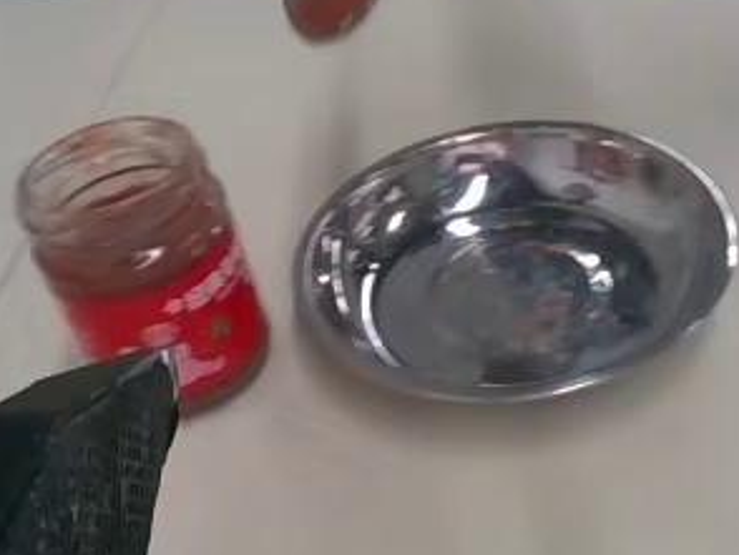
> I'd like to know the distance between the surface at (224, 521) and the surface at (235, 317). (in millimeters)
61 mm
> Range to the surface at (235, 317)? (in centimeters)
31 cm
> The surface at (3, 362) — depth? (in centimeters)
36 cm
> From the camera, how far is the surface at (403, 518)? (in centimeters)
27 cm
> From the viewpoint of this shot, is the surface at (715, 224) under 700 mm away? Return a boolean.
true
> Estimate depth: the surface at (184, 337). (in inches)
12 in
